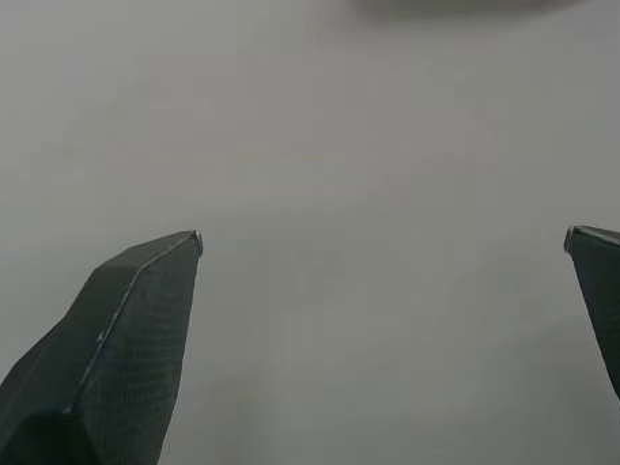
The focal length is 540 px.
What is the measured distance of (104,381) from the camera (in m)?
0.06

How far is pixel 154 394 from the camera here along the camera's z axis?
2.98 inches

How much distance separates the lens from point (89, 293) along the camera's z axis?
0.07 metres

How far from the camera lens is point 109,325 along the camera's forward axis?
0.212ft

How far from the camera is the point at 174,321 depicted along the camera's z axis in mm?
87

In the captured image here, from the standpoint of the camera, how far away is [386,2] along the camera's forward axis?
0.600 feet

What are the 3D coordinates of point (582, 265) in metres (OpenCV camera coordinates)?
(0.049, 0.006, 0.095)

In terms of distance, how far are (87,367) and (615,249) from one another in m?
0.08

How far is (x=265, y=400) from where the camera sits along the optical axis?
0.11 meters

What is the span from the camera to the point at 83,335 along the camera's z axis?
0.209 ft

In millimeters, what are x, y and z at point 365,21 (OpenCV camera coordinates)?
(19, -73, 181)

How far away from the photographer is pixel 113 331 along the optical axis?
2.56 inches

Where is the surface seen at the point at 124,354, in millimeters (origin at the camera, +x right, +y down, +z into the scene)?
(-23, 15, 67)
